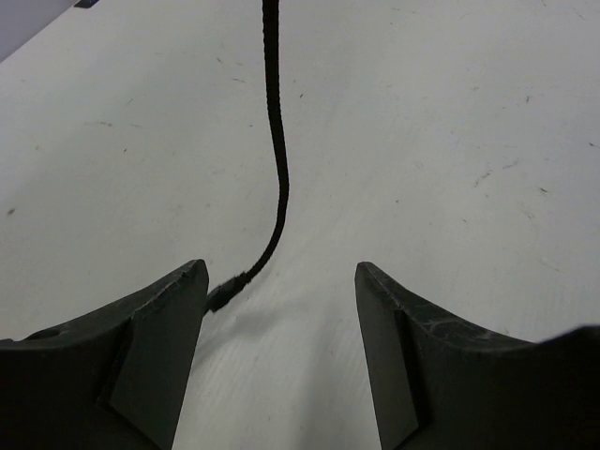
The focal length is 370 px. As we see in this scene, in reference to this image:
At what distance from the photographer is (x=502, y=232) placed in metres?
0.22

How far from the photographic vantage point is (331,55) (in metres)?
0.34

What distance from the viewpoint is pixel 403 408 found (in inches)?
3.37

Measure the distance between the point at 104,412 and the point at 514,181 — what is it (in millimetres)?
254

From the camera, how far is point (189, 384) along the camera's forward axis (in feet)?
0.69

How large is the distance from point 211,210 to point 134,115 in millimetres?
150

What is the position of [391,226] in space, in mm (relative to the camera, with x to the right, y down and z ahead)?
(64, -1, 238)

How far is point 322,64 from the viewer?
1.096ft

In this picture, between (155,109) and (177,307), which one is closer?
(177,307)

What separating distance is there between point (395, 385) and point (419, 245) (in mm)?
147

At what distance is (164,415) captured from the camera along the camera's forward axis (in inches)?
4.15

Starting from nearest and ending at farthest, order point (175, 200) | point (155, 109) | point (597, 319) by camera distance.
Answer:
point (597, 319)
point (175, 200)
point (155, 109)

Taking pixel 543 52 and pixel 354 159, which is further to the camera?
pixel 543 52

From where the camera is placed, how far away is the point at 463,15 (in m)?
0.33

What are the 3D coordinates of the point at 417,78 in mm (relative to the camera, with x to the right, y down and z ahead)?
(103, -124, 303)

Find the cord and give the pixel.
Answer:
(278, 169)

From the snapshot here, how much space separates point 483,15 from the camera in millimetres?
328

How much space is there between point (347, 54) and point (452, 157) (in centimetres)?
14.8
